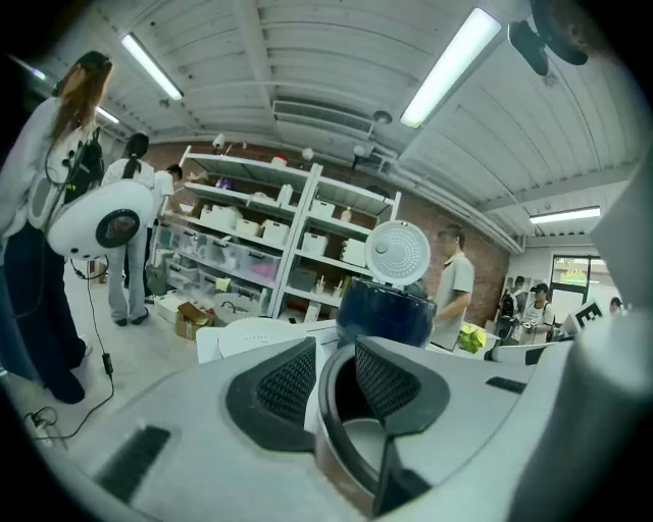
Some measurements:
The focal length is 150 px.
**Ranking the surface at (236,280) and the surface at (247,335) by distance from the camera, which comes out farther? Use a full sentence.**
When the surface at (236,280) and the surface at (247,335) are compared by camera distance, the farther is the surface at (236,280).

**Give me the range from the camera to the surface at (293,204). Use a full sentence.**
The camera sees the surface at (293,204) at a depth of 2.05 metres.

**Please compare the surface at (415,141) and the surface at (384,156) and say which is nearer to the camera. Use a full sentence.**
Comparing the surface at (415,141) and the surface at (384,156), the smaller distance from the camera belongs to the surface at (415,141).

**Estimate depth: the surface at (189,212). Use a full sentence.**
Looking through the camera, the surface at (189,212) is about 1.60 metres away.

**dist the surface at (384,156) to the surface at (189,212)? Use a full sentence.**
The actual distance between the surface at (384,156) and the surface at (189,212) is close to 2.70 metres.

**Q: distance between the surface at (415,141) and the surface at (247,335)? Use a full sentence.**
In the real scene, the surface at (415,141) and the surface at (247,335) are separated by 2.27 metres, point to point.

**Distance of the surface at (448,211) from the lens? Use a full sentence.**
In camera coordinates, the surface at (448,211) has a depth of 2.27 metres.

